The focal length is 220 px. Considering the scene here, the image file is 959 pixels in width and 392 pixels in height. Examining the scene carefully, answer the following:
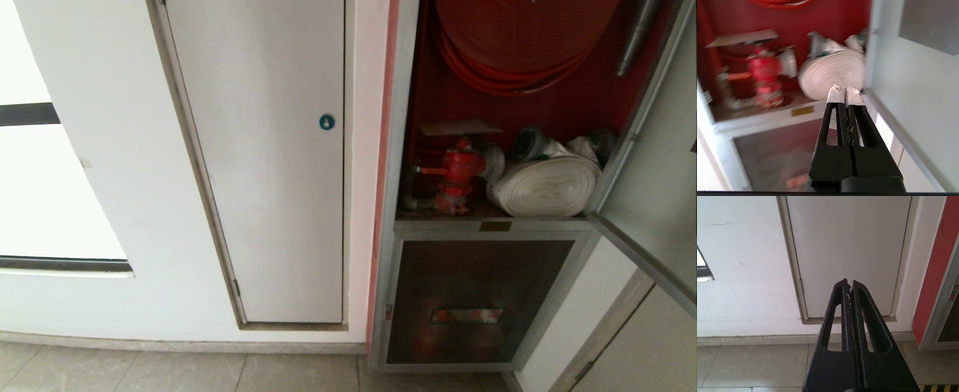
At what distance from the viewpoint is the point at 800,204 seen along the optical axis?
0.878 metres

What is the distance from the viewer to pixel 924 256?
0.982m

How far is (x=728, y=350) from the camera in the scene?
1.421 meters

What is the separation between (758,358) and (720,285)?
0.521m

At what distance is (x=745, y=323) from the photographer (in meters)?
1.324

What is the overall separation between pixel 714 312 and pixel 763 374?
0.471 m

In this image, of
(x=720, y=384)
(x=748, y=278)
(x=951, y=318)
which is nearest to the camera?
(x=951, y=318)

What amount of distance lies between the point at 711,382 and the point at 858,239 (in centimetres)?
116.6

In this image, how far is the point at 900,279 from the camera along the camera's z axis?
1.110 m

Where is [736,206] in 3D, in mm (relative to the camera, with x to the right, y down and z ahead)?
(-366, -352, 862)

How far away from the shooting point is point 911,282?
3.548 feet

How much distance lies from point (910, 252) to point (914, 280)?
0.154 meters

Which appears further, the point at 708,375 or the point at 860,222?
the point at 708,375

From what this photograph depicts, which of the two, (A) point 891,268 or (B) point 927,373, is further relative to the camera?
(B) point 927,373

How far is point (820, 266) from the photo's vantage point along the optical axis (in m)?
1.075

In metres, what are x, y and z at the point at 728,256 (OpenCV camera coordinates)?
(-0.464, -0.179, 1.015)

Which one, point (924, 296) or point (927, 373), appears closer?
point (924, 296)

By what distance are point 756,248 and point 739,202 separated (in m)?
0.206

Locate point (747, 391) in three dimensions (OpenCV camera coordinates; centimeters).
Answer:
(-45.1, 55.3, 120.8)

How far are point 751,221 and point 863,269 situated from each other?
1.827 ft

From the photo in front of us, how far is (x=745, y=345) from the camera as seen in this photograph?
4.712 ft

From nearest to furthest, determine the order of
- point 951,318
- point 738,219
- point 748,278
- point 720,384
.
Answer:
point 738,219
point 951,318
point 748,278
point 720,384

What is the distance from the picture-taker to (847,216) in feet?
2.972
